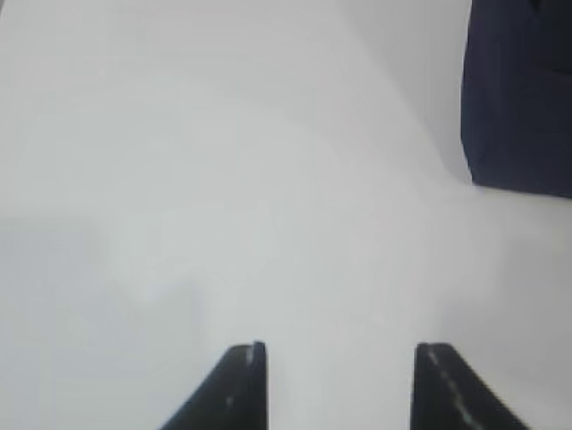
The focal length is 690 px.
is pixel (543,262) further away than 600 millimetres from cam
nope
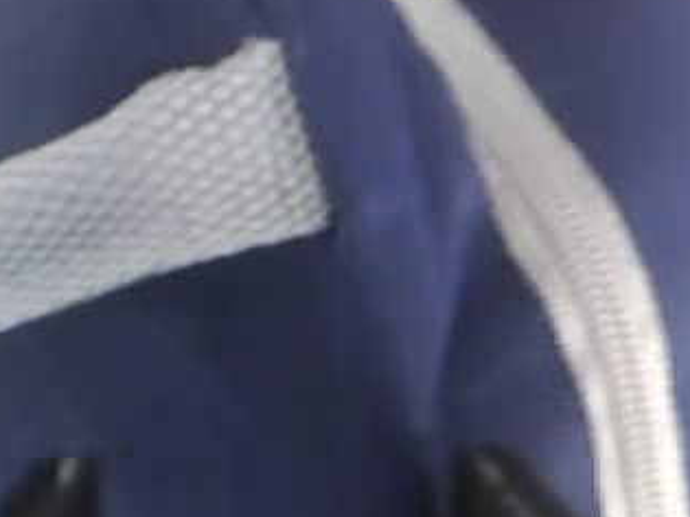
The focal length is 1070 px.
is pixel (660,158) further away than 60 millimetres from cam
yep
